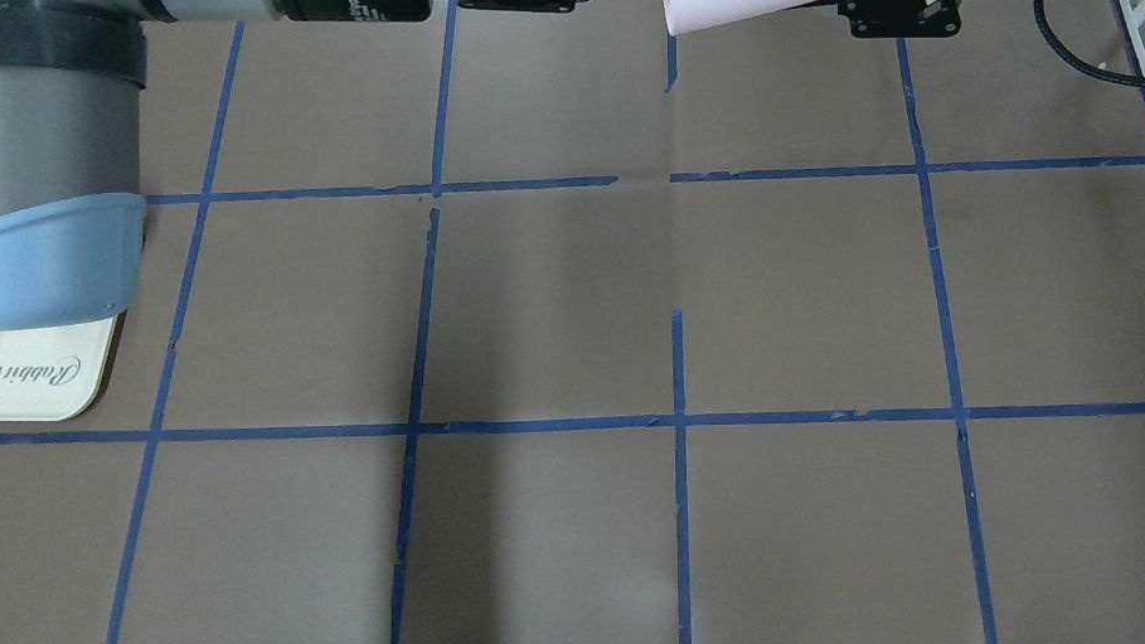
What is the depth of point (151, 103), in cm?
95.5
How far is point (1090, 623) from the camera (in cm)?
70.6
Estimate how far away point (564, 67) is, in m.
0.947
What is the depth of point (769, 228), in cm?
86.0
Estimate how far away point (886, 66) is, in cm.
92.5
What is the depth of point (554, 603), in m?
0.731
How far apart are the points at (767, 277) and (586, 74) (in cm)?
29.5
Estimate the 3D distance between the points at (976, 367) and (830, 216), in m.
0.191
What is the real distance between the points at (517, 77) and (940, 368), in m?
0.516
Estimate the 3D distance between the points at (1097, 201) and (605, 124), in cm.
48.9
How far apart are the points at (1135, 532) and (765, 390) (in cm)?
32.3
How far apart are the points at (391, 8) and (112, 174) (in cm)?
12.3
